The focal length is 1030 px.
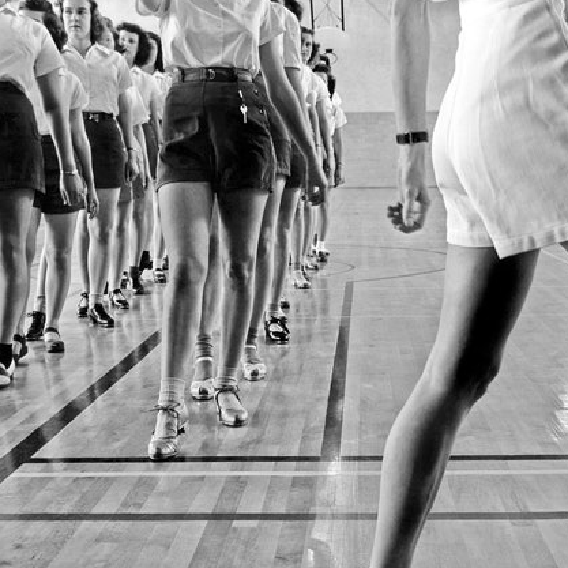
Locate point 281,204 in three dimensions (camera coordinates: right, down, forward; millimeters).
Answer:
(-13, -376, 4931)

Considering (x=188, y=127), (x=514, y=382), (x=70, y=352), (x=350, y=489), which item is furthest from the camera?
(x=70, y=352)

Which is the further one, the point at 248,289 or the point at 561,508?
the point at 248,289

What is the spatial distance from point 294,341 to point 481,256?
136 inches

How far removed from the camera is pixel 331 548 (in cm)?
223

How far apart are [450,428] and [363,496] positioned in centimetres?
107

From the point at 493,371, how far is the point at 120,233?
497 centimetres

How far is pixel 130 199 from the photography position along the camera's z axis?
6322 millimetres

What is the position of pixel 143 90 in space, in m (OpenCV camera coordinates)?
(-1.00, -1.37, 7.37)

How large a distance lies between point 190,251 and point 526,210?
5.81 ft

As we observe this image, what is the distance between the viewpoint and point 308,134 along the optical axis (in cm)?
367

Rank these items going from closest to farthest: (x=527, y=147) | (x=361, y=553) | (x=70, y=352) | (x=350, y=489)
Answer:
(x=527, y=147) < (x=361, y=553) < (x=350, y=489) < (x=70, y=352)

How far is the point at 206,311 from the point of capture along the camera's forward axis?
3.94m

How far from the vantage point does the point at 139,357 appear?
4.59 m

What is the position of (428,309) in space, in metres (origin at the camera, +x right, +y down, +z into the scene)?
(0.82, 0.15, 5.84)

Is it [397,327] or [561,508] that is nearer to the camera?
[561,508]

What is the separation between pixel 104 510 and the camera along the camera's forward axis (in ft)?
8.29

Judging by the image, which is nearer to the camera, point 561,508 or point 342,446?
point 561,508

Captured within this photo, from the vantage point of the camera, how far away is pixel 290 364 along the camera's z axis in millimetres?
4377

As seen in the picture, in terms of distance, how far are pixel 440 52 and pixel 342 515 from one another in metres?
21.1

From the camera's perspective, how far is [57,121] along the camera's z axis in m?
4.40

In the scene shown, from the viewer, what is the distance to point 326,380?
13.2 feet

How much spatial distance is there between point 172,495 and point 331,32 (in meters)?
18.7
